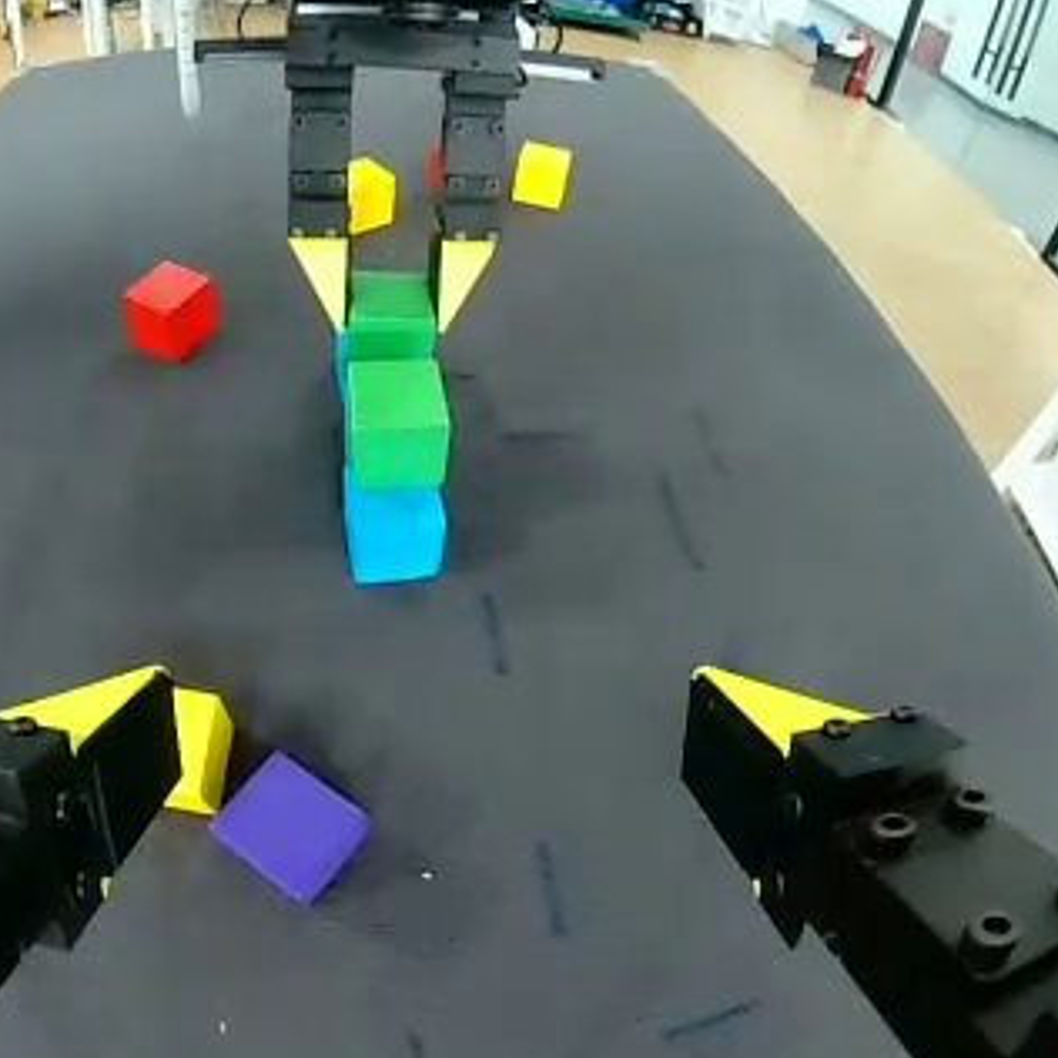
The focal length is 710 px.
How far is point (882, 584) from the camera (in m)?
0.259
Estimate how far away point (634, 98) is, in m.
0.599
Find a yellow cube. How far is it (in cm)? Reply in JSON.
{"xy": [544, 169], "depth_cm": 41.3}
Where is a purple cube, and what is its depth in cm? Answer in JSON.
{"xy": [289, 825], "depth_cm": 15.4}
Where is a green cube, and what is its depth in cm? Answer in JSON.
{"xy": [393, 396], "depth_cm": 21.9}
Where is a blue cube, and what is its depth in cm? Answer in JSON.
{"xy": [393, 523], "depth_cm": 22.2}
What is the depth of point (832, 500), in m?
0.289
